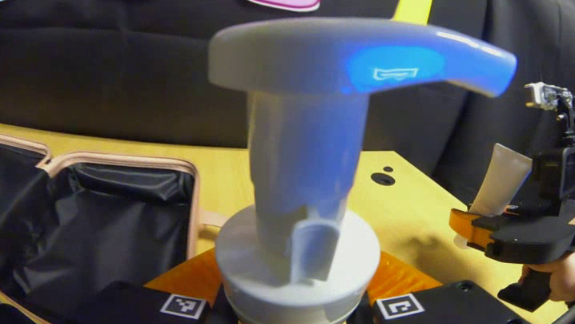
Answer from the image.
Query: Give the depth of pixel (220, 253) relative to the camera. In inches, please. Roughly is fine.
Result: 3 inches
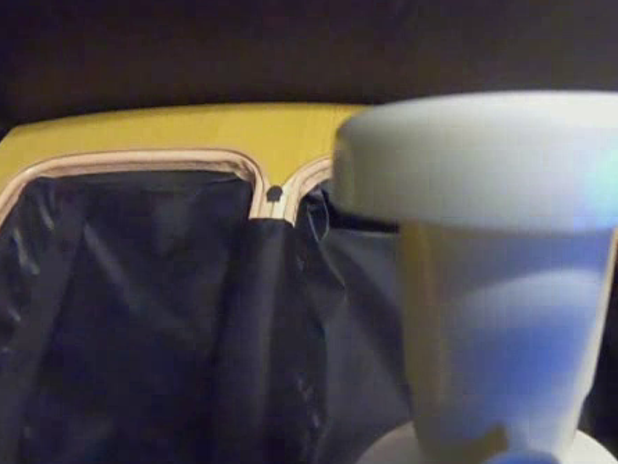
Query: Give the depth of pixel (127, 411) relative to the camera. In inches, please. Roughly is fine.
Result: 8 inches
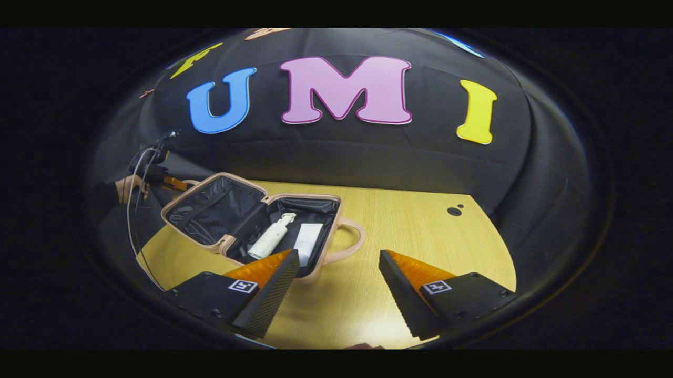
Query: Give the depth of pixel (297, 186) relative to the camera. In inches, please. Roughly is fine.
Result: 24 inches
